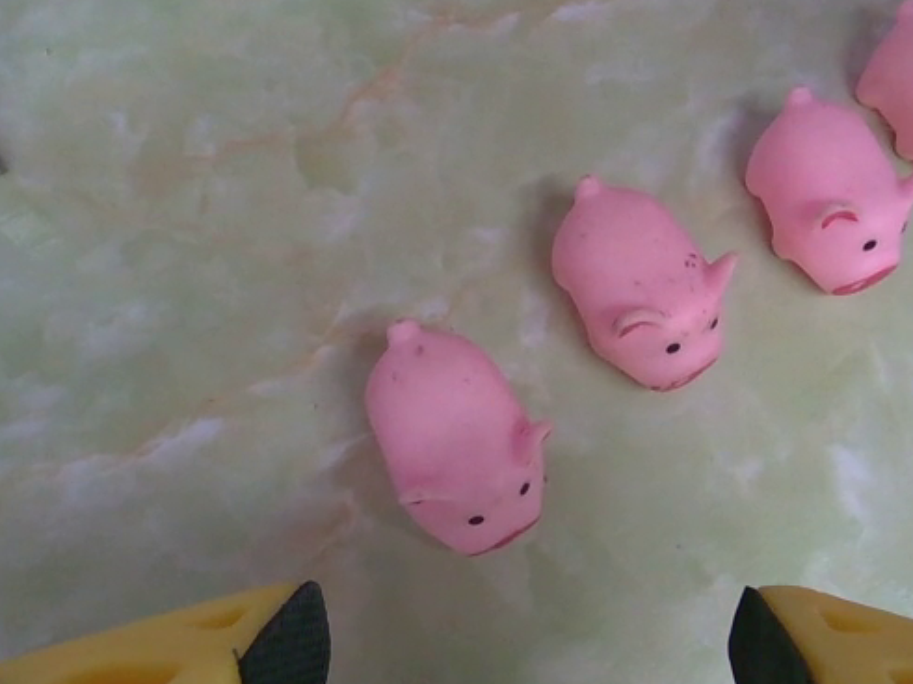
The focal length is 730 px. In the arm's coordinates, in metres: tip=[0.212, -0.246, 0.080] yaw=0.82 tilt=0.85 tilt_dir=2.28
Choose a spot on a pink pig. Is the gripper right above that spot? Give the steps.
Pink pig: at (460, 445)
Where the gripper would land: (495, 584)
Offset right in the image ≈ -0.008 m
Offset up in the image ≈ 0.025 m
Image right, in the arm's axes = (cos(yaw), sin(yaw)) = (cos(0.82), sin(0.82)) = (0.682, 0.731)
Image up, in the arm's axes = (-sin(yaw), cos(yaw)) = (-0.731, 0.682)
Move = offset right × image right + offset up × image up = -0.008 × (0.682, 0.731) + 0.025 × (-0.731, 0.682) = (-0.024, 0.011) m
Target = tip + move = (0.212, -0.246) + (-0.024, 0.011) = (0.188, -0.235) m
Length of the move = √((-0.024)² + 0.011²) = 0.026 m
Lined up (within 0.02 m)? 0.026 ≥ 0.02, so no
